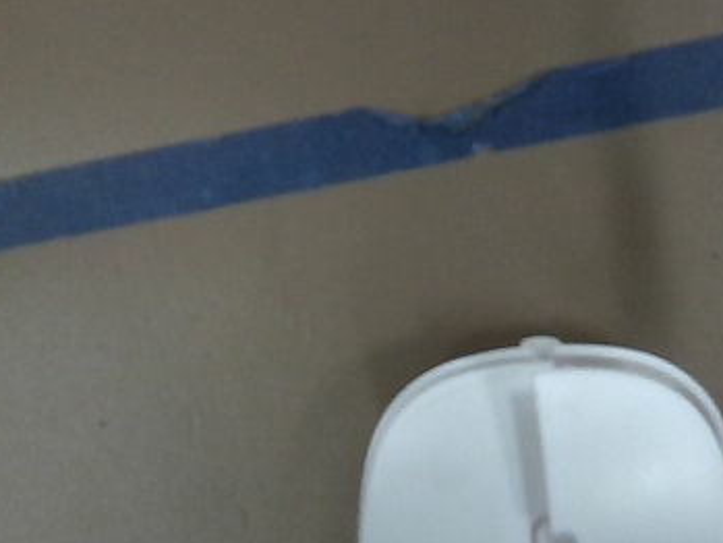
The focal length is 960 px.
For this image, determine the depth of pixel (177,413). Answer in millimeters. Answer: roughly 153 millimeters
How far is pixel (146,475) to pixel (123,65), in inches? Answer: roughly 2.5 inches
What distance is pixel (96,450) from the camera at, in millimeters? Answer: roughly 156 millimeters
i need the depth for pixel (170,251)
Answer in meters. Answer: roughly 0.146 meters
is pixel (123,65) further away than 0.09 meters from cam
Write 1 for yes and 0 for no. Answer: 1
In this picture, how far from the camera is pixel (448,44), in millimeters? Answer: roughly 134 millimeters
